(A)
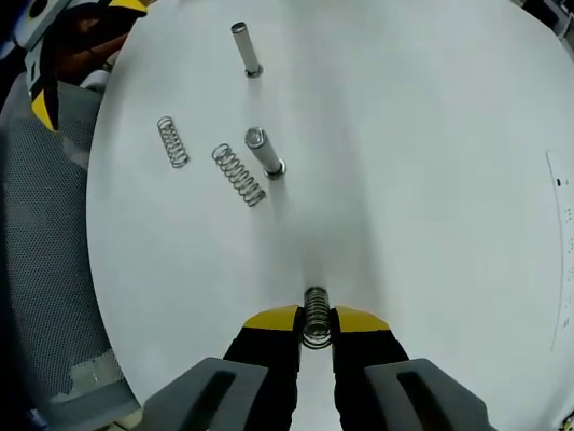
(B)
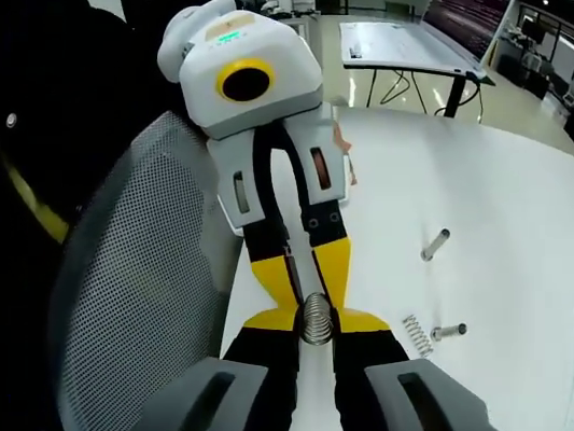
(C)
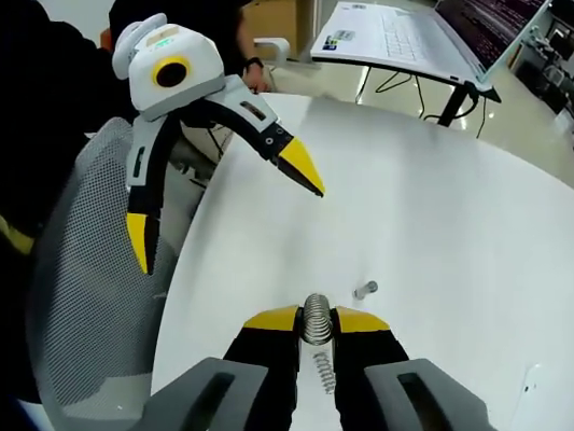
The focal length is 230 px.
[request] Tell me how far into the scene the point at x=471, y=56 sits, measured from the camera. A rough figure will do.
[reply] 19 cm.
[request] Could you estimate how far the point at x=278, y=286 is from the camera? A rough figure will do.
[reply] 26 cm.
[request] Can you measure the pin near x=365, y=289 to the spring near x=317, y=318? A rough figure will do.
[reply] 11 cm.
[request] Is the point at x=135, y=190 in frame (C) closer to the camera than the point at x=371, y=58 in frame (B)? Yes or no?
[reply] Yes.
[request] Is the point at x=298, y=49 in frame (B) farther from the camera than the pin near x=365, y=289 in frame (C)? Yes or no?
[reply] No.
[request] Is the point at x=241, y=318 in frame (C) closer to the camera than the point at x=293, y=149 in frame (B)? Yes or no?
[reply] No.
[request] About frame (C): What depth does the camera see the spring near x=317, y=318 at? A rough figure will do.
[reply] 11 cm.
